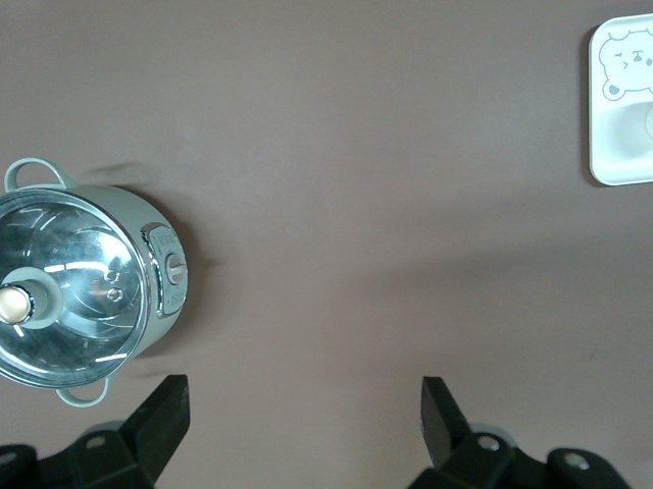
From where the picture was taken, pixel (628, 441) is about 615 mm away.
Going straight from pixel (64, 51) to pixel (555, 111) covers 693 mm.
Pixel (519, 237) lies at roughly 576 mm from the camera.
